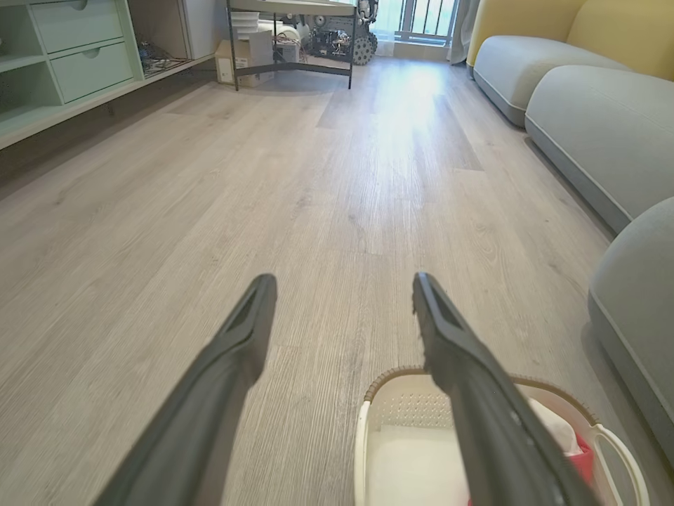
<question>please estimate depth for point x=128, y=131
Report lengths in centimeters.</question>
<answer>149 cm</answer>
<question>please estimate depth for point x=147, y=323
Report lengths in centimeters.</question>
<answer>71 cm</answer>
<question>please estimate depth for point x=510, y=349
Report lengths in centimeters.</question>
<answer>68 cm</answer>
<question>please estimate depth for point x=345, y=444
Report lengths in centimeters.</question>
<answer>53 cm</answer>
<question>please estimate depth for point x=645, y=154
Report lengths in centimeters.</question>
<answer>84 cm</answer>
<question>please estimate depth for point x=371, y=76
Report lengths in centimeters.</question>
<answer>255 cm</answer>
